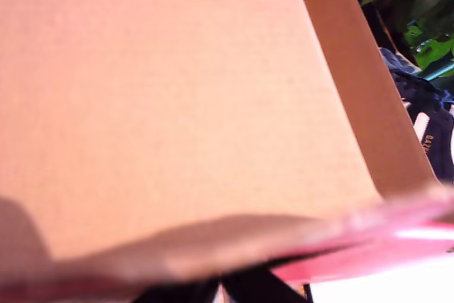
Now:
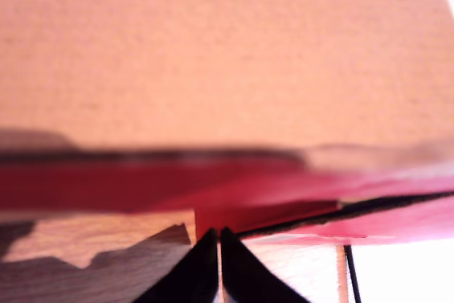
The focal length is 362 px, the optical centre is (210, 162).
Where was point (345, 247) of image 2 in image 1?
[303, 285]
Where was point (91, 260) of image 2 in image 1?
out of view
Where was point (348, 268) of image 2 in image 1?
out of view
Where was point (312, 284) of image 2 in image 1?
out of view
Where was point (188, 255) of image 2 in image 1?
on the gripper
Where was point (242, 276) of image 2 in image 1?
on the gripper
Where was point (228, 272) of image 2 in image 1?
on the gripper
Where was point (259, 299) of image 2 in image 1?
on the gripper
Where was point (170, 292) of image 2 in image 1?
on the gripper
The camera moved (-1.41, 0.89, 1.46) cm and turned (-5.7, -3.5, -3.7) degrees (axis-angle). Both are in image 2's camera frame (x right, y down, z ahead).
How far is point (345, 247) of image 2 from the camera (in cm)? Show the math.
Match in image 1: (303, 285)
Lens distortion: small
Without the rotation = (303, 285) rotated by (5.7, 3.5, 3.7) degrees = (317, 254)
Shift in x = 317 - 345 = -28 px
Pixels from centre = 317 - 210 = 107 px
Depth = (focal length * move right - pixels from centre * move ahead) / shift = (362 * (-1.41) - 107 * 1.46) / (-28) = (-510.42 - 156.22) / (-28) = -666.64 / (-28) = 23.8 cm
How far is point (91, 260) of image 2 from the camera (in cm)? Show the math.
Match in image 1: out of view, so can't triangulate
Depth by eye: about 13.2 cm
